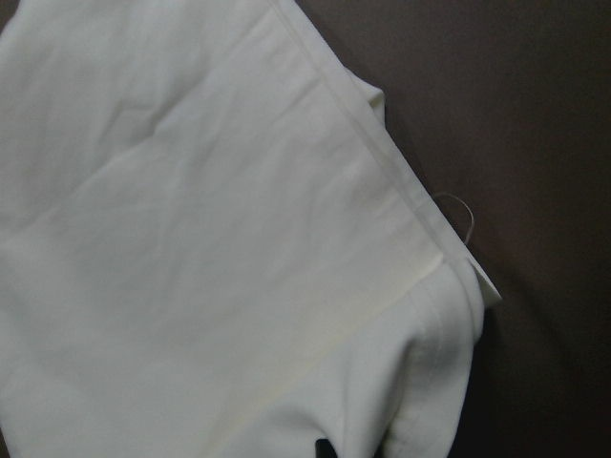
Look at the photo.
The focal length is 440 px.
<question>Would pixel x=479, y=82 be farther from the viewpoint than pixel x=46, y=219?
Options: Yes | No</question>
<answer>No</answer>
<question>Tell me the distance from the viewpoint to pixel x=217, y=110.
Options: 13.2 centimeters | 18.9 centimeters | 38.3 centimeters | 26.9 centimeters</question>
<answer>26.9 centimeters</answer>
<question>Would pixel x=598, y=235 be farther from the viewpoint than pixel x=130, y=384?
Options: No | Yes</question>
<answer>No</answer>
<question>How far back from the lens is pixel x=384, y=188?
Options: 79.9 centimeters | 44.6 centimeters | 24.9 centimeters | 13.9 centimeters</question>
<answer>24.9 centimeters</answer>
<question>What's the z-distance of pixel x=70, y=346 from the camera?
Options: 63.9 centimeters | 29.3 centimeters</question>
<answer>29.3 centimeters</answer>
